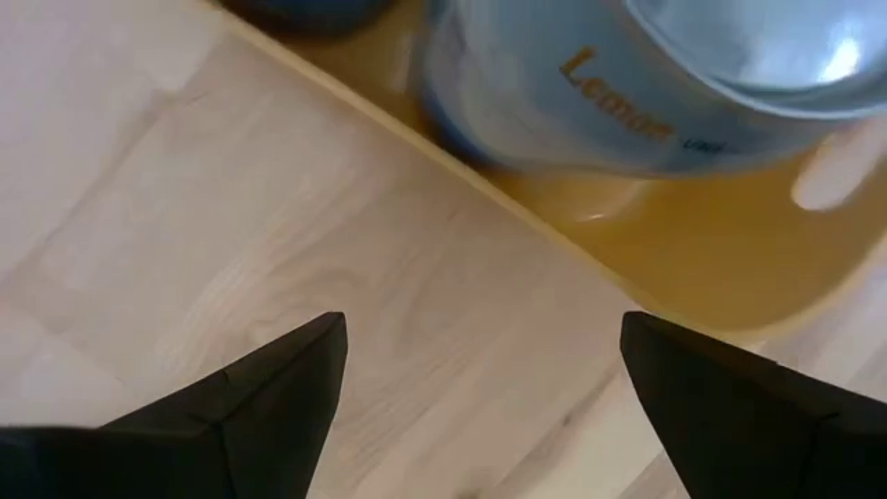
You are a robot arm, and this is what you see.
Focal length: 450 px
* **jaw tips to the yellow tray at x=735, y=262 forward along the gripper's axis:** 7.3cm
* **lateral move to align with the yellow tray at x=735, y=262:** right: 10.7cm
